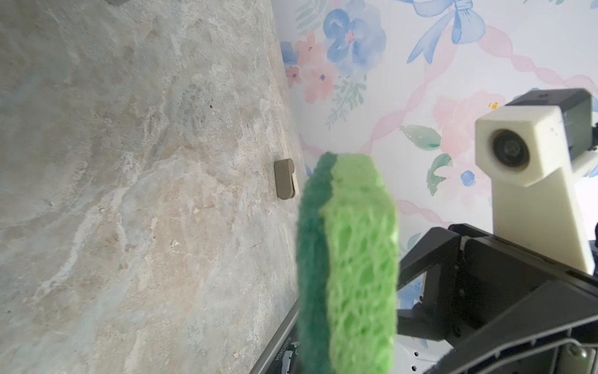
closest to lens, the surface at (556, 23) or the surface at (577, 105): the surface at (577, 105)
the surface at (111, 32) depth (from camera): 0.28 metres
range the surface at (14, 18) to the surface at (577, 105): 0.34 metres
